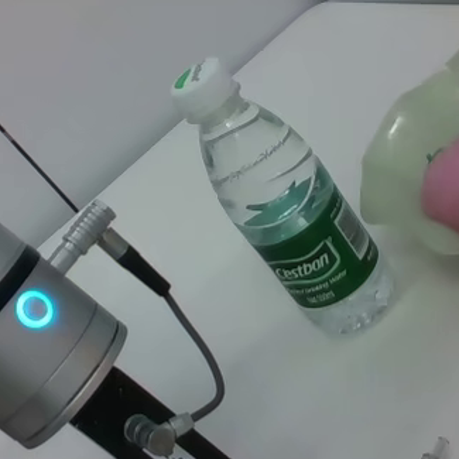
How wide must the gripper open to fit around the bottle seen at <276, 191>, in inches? That'd be about 2.3 in.
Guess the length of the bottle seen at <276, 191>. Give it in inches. 7.1 in or so.
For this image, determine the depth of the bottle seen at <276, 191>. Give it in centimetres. Maybe 45.3 cm.
